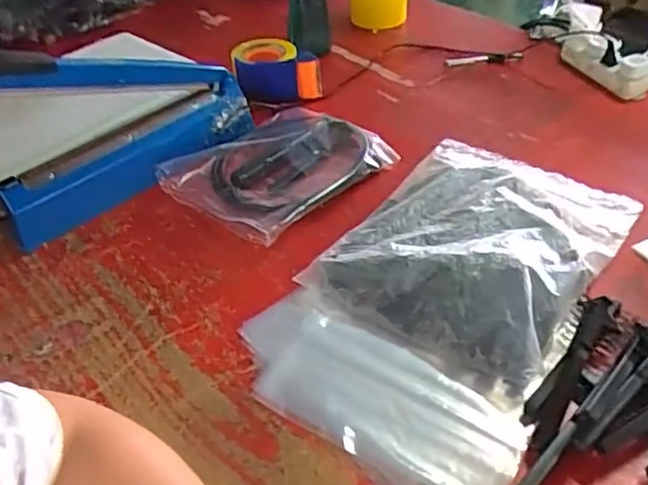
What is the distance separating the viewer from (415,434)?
596 mm

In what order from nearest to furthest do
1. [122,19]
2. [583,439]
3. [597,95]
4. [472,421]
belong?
[583,439]
[472,421]
[597,95]
[122,19]

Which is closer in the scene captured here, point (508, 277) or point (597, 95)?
point (508, 277)

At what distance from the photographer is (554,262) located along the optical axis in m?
0.696

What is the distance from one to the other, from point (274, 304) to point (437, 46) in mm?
725

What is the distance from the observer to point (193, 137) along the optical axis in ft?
3.084

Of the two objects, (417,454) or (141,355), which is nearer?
(417,454)

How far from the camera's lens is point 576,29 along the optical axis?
111.5 centimetres

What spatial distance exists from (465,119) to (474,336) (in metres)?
0.484

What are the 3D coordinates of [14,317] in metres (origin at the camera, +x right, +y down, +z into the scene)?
(-0.367, 0.089, 0.725)

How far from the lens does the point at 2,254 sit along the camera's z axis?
808 mm

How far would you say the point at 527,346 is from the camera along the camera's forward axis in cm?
60.7

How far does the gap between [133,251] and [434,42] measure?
29.83 inches

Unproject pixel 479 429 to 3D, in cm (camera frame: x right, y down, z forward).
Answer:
(15.2, 18.3, 59.8)

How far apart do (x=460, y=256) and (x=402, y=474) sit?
0.810 ft

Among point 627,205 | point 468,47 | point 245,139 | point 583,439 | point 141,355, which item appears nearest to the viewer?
point 583,439

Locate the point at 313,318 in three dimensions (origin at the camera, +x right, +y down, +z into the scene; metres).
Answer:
(-0.012, 0.087, 0.701)

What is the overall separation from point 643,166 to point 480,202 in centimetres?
34.0

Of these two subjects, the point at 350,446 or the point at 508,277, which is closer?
the point at 350,446

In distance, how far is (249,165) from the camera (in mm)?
883

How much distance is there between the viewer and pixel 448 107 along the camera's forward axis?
103.2 centimetres

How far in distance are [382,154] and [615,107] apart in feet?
1.439

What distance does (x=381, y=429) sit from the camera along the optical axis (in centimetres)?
59.8
